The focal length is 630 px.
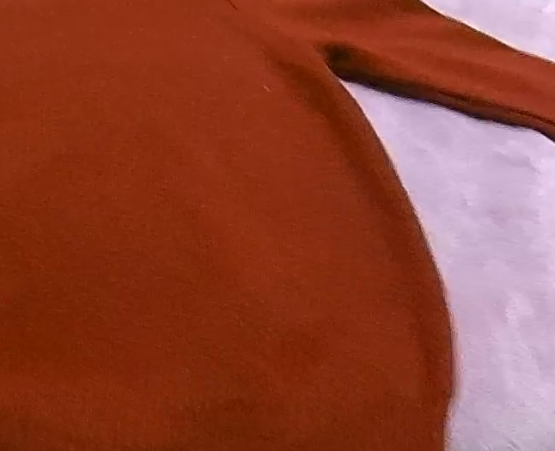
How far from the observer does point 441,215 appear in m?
0.33

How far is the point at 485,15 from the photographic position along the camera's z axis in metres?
0.51

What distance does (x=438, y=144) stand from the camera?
0.38 metres

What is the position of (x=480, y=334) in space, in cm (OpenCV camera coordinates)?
(9.4, 4.6, 28.0)

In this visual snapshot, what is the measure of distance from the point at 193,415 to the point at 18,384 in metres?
0.07

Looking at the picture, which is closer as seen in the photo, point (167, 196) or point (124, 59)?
point (167, 196)

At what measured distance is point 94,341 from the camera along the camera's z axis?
0.827 ft

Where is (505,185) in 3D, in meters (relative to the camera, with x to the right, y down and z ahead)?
(0.132, -0.026, 0.356)

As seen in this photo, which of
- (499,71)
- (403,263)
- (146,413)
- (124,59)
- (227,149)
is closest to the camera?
(146,413)

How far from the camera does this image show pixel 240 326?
0.26 meters

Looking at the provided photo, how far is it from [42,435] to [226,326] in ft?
0.29

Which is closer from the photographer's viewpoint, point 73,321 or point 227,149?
point 73,321

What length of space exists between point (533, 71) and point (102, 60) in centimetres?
30.6

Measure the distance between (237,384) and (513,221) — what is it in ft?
0.60

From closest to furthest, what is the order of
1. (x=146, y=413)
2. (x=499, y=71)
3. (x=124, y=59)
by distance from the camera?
(x=146, y=413) < (x=124, y=59) < (x=499, y=71)

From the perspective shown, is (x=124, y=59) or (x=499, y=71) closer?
(x=124, y=59)

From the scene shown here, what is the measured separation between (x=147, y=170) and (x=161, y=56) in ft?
0.35

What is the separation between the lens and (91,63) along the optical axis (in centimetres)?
37.5

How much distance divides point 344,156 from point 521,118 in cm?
14.0

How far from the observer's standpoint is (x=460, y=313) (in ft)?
0.94

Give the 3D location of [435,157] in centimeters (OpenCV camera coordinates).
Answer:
(9.2, -4.1, 36.6)

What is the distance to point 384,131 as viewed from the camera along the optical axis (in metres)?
0.38

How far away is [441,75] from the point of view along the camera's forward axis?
16.31 inches
